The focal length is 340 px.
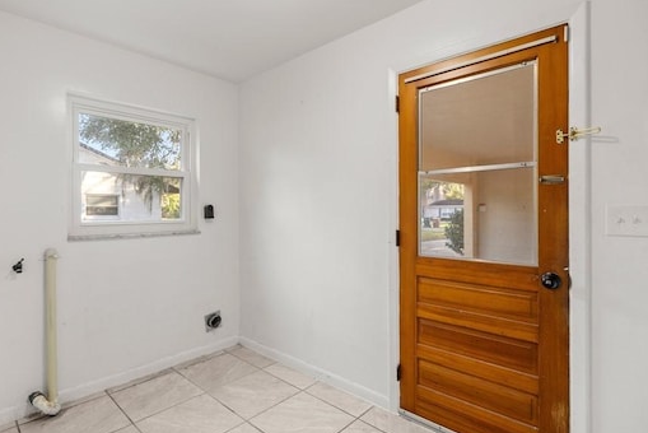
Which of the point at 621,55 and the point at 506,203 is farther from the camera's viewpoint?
the point at 506,203

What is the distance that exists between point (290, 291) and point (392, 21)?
2114 millimetres

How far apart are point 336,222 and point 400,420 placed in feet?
4.34

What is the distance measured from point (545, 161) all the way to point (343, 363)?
1819 millimetres

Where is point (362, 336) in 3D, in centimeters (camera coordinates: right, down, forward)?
(26, 83, 239)

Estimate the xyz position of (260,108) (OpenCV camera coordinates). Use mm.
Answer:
(-581, -977, 3074)

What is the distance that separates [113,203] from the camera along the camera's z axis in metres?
2.59

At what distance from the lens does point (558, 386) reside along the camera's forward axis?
1.66 meters

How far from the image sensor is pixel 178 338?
288 cm

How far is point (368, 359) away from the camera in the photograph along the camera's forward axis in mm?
2364

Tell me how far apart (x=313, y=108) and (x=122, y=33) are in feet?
4.66

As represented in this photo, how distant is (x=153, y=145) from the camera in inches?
111

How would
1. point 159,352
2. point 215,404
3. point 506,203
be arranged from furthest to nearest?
point 159,352 > point 215,404 > point 506,203

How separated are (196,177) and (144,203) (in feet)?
1.59

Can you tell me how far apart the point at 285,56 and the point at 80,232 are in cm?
203

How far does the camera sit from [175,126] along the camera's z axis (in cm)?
293

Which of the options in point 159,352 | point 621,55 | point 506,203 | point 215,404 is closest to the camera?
point 621,55

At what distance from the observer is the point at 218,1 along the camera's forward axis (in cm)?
198

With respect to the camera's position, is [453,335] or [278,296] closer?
[453,335]

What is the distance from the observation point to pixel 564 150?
1615mm

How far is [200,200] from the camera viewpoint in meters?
3.03

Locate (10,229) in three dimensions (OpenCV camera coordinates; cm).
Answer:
(-193, 8, 206)

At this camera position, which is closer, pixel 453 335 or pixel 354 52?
pixel 453 335
